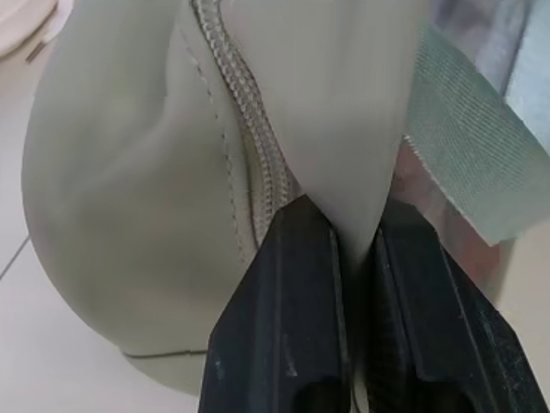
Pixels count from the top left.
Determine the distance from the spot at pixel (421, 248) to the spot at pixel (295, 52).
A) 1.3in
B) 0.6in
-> A) 1.3in
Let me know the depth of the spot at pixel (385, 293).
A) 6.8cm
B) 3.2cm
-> A) 6.8cm
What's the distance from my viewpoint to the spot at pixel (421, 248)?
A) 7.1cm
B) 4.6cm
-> A) 7.1cm
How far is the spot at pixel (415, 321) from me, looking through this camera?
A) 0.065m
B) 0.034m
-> A) 0.065m
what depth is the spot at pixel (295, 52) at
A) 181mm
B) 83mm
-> B) 83mm
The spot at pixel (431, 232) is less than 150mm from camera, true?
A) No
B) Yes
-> B) Yes
